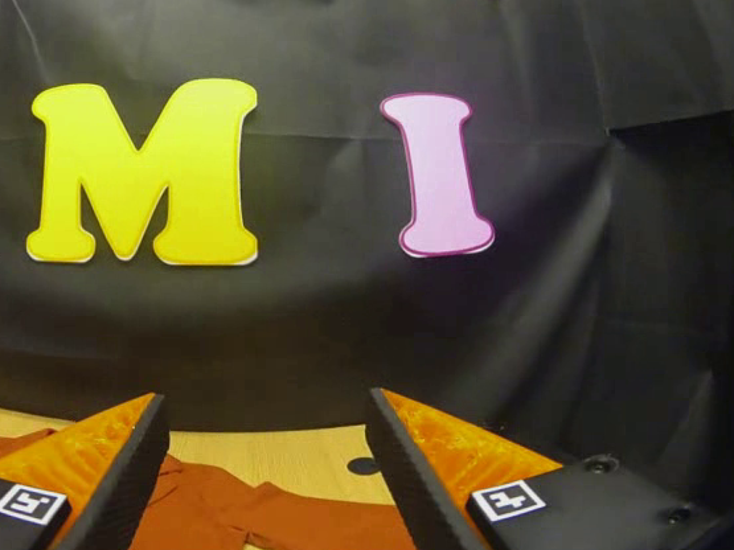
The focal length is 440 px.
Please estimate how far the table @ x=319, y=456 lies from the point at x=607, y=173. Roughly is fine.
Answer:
~820mm
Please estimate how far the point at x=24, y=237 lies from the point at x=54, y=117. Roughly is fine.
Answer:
~219mm
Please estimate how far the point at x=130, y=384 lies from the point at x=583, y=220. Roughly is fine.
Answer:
~904mm
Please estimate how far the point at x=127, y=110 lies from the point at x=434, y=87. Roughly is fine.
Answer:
~517mm
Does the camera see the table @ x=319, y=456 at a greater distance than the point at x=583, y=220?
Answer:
Nope
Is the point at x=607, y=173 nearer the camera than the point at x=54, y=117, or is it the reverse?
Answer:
The point at x=54, y=117
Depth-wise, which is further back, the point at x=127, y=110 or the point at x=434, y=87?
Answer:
The point at x=434, y=87
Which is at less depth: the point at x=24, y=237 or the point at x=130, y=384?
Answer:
The point at x=24, y=237
